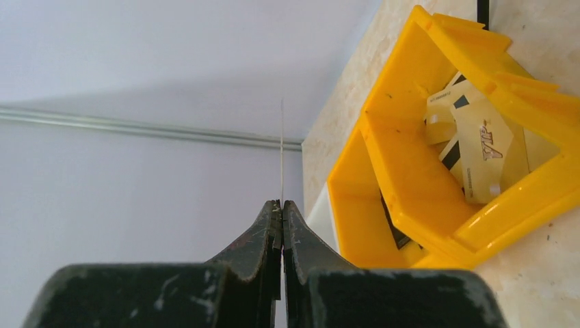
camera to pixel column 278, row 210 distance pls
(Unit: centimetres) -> Depth: 12.7 cm.
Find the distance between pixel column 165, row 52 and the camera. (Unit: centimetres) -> That's 60.9 cm.
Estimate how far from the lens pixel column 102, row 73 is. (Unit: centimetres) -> Its depth is about 66.7 cm.
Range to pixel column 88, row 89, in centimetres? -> I'd estimate 71.8 cm.
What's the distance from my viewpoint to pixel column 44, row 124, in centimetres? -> 80.3 cm, roughly.
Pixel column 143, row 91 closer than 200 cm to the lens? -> yes
